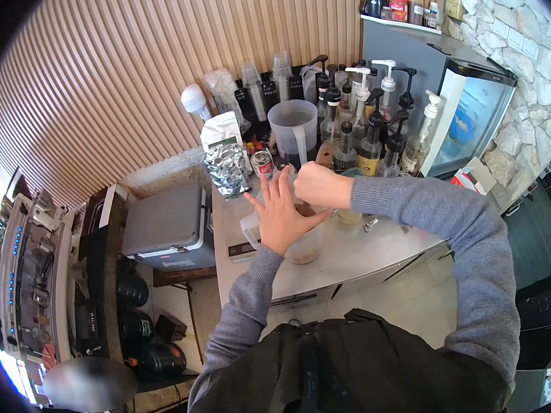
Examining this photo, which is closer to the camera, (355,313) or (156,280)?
(355,313)

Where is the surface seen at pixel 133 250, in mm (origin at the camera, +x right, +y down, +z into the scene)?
(-694, 204, 843)

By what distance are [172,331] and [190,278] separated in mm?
497

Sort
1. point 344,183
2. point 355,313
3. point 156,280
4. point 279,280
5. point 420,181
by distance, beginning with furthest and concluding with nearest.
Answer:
point 156,280
point 279,280
point 355,313
point 344,183
point 420,181

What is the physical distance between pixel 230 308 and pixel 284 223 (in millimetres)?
192

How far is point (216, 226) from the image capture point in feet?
2.44

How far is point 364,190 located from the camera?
29.8 cm

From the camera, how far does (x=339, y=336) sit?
0.954ft

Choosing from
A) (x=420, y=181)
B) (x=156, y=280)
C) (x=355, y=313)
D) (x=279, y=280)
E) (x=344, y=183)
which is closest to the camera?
(x=420, y=181)

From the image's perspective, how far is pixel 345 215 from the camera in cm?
64.9

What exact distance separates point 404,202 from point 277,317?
4.355ft

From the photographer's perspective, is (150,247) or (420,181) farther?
(150,247)

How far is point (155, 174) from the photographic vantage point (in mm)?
1050

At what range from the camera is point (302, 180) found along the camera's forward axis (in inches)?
14.71

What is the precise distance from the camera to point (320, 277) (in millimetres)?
762

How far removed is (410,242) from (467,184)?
0.956 ft

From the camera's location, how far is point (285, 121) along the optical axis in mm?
691

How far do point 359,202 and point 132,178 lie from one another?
1223 millimetres

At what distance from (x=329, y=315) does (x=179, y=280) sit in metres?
1.06

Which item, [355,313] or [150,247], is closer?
[355,313]

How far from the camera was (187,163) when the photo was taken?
3.399ft

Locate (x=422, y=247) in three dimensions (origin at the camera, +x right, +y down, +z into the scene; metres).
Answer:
(0.517, 0.144, 0.610)

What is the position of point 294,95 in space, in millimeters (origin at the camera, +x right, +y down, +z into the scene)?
(69, -453, 779)
